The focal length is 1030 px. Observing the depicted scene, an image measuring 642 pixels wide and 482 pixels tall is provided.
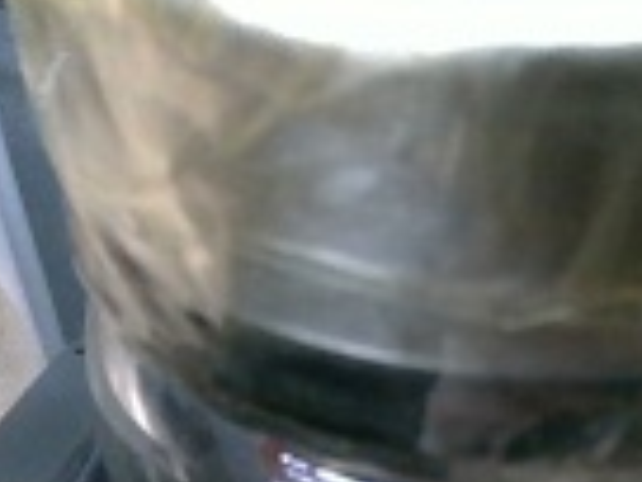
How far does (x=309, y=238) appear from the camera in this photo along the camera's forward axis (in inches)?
2.55

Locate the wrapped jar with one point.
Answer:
(573, 233)

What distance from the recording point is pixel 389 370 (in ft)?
0.213

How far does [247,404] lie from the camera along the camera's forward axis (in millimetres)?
69

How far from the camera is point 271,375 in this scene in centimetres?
6.7

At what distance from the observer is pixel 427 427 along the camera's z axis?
65mm
